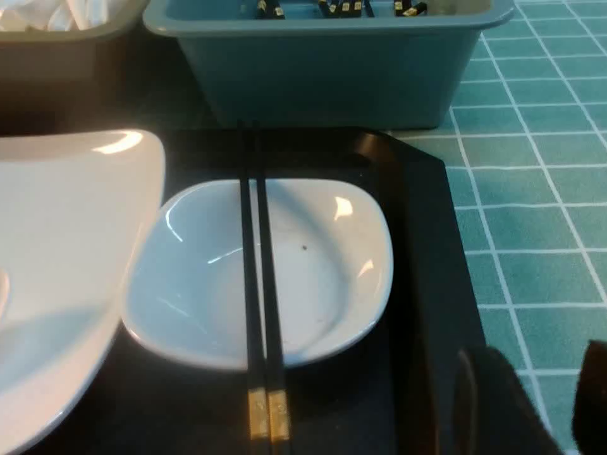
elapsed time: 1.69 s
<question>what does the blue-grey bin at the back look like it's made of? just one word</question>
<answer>plastic</answer>
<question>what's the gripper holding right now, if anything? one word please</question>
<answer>nothing</answer>
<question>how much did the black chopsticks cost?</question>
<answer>can't tell from the photo</answer>
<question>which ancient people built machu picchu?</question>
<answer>the incas</answer>
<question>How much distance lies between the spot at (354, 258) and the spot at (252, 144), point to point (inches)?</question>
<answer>The distance is about 5.7 in.</answer>
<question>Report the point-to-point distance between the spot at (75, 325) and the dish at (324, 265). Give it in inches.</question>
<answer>I'd say 5.1 in.</answer>
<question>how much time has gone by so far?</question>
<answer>1.69 seconds</answer>
